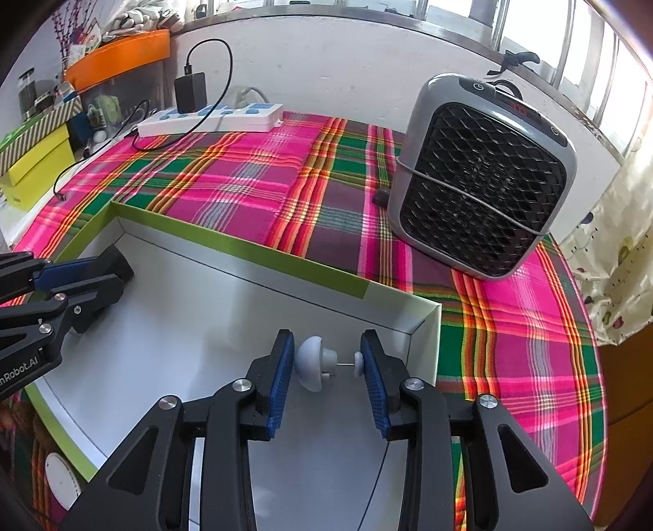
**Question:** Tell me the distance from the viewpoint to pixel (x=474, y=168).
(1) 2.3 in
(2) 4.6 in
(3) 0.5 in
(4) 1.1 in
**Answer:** 2

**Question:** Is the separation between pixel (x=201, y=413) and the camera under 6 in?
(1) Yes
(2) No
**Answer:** 1

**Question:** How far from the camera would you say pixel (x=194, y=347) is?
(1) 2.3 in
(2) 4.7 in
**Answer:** 2

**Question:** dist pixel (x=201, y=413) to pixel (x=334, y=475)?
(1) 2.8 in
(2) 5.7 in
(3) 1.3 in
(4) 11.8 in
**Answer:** 1

